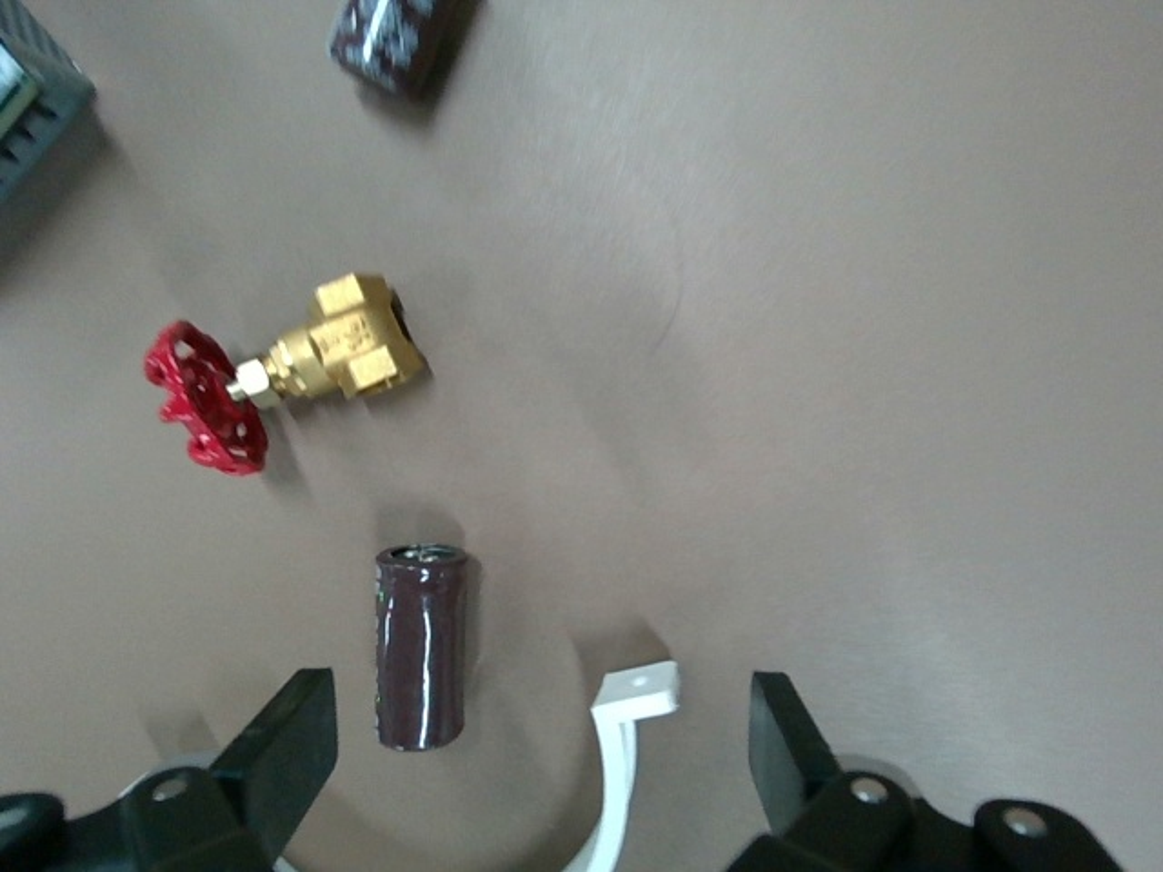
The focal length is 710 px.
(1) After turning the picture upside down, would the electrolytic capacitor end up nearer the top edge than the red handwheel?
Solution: Yes.
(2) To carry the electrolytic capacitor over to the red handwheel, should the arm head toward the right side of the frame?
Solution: No.
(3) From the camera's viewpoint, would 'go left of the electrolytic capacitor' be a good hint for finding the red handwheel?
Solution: Yes.
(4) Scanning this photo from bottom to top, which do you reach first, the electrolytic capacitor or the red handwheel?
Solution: The electrolytic capacitor.
